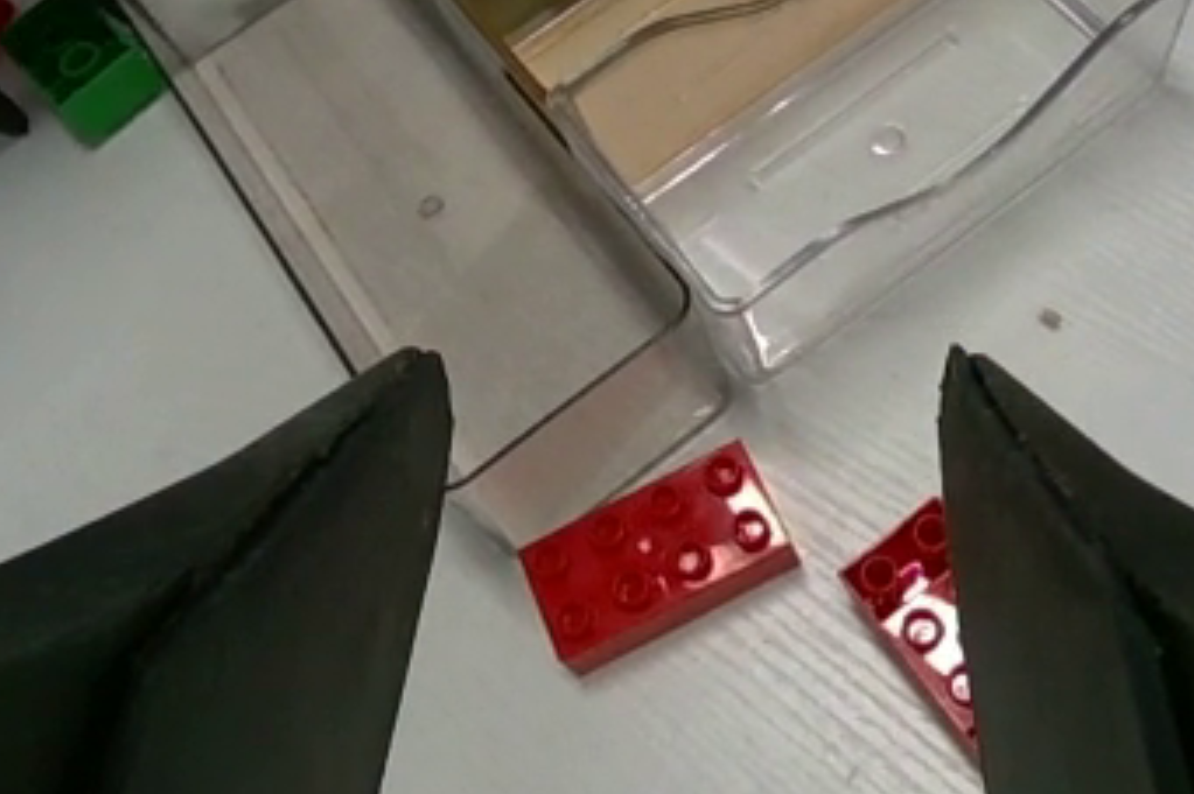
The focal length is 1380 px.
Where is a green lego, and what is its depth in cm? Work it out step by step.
Pixel: (68, 40)
Endpoints: (44, 93), (127, 28)
Apparent size = √((127 − 44)² + (93 − 28)²) = 105 px
Physical size ≈ 3.5 cm
Distance from the camera = focal length × physical size / apparent size = 1380 × 3.5 / 105 = 46.0 cm
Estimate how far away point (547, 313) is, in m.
0.400
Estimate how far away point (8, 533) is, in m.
0.395
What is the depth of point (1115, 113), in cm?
39.6
